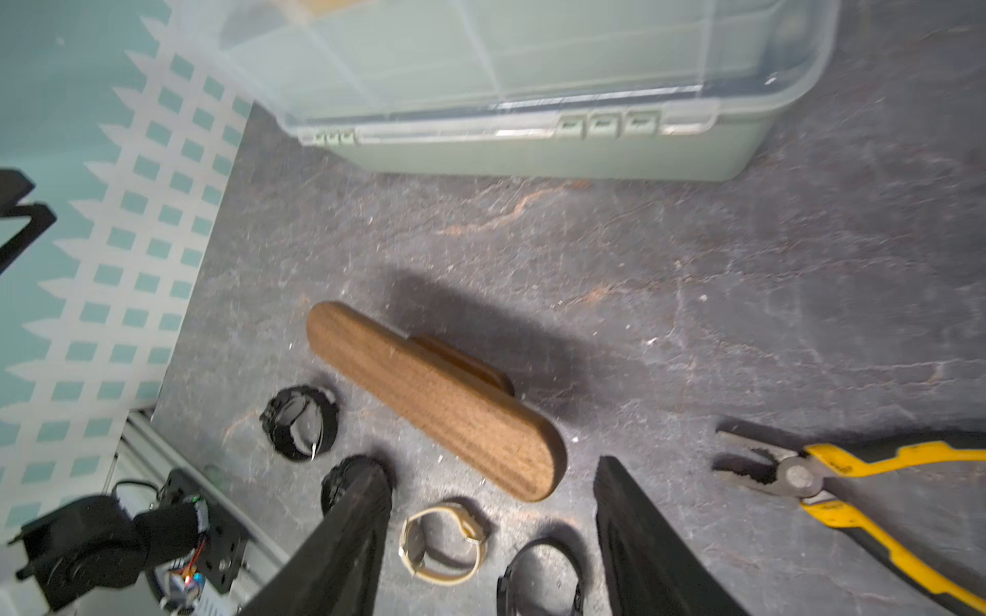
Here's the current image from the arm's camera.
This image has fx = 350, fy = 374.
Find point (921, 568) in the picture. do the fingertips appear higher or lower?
The fingertips are higher in the picture.
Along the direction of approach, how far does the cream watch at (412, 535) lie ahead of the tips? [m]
Something like 0.127 m.
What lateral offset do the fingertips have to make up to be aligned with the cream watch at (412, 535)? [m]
Approximately 0.067 m to the left.
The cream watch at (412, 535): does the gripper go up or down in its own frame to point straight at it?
Go down.
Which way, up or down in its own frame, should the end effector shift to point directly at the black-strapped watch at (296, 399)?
Move down.
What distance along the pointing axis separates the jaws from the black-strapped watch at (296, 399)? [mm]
Approximately 244 mm.
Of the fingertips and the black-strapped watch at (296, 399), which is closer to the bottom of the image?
The fingertips are nearer the bottom of the image than the black-strapped watch at (296, 399).
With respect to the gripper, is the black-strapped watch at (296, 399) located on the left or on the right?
The black-strapped watch at (296, 399)? left.
